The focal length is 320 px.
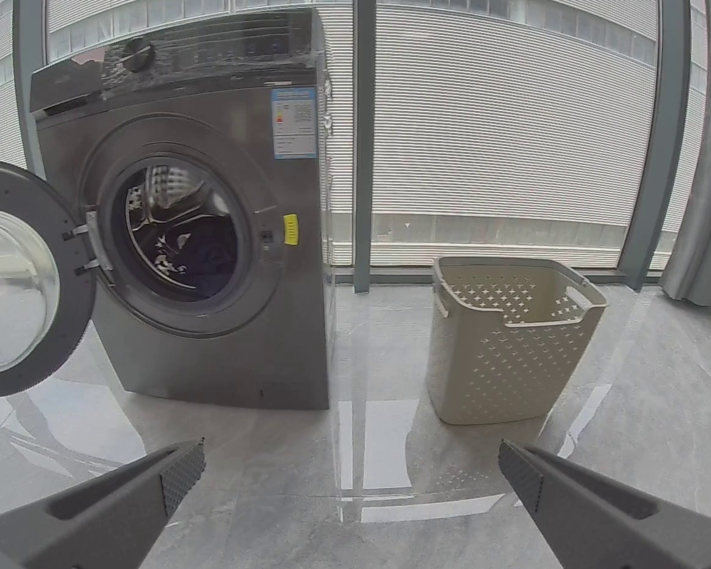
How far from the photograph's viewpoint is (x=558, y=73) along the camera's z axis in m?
1.03

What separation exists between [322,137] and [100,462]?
2.831 ft

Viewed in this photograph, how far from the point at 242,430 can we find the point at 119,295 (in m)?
0.43

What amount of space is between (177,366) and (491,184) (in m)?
1.32

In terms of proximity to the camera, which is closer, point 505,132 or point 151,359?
point 151,359

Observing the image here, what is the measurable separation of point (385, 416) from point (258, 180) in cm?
61.6

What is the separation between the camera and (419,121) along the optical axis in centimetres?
112.9

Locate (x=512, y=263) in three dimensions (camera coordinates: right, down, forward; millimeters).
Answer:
(416, -56, 792)

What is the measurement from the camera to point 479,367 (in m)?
0.63

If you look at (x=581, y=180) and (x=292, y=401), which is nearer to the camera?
(x=292, y=401)

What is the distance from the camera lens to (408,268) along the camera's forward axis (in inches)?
55.71

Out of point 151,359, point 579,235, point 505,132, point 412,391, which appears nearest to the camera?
point 151,359

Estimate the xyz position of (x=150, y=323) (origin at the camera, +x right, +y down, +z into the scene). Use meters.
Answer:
(-0.459, 0.088, 0.629)

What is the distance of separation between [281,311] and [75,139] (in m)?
0.53

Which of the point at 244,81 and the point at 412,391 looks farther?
the point at 412,391

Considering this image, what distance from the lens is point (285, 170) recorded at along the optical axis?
48.7cm

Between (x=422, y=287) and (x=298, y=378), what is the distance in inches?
32.35

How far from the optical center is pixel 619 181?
1.25 meters

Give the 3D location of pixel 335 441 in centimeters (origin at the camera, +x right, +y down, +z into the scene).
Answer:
(-4.5, 36.4, 69.2)

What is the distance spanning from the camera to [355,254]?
48.67 inches

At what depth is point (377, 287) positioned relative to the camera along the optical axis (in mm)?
1367

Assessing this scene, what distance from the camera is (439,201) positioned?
1.29 m

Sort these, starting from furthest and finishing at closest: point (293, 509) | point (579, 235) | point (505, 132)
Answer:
point (579, 235) > point (505, 132) > point (293, 509)
